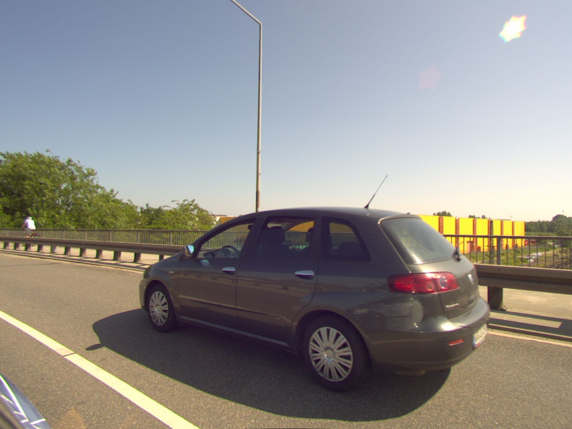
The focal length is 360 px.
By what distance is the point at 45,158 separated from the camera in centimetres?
3390

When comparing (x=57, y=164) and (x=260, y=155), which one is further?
(x=57, y=164)

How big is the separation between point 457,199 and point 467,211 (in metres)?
0.23

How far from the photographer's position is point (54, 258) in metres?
14.5

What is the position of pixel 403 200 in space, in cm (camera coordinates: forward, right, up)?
(330, 110, 13)

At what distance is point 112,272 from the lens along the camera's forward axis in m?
10.6

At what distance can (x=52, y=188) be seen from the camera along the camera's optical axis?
107 ft

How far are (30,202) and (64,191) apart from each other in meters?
5.48

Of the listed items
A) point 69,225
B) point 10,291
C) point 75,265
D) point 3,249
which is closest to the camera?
point 10,291

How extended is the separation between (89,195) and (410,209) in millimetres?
38747

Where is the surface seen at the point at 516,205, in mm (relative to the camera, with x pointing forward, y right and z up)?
(2456, 1607, 60)

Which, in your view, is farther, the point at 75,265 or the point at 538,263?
the point at 75,265

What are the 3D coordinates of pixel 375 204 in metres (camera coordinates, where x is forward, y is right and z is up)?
(3.05, 0.77, 0.08)

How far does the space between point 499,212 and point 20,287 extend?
9724mm

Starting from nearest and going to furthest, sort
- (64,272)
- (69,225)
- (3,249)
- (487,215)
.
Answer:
(487,215), (64,272), (3,249), (69,225)

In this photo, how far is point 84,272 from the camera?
1100 cm

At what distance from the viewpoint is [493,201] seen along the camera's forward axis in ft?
8.68

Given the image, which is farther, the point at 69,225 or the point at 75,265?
the point at 69,225

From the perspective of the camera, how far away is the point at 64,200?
40.8m

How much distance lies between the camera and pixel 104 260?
13134 mm

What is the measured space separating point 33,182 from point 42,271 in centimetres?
3200

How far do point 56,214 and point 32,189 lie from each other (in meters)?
3.36

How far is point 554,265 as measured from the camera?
7.05ft
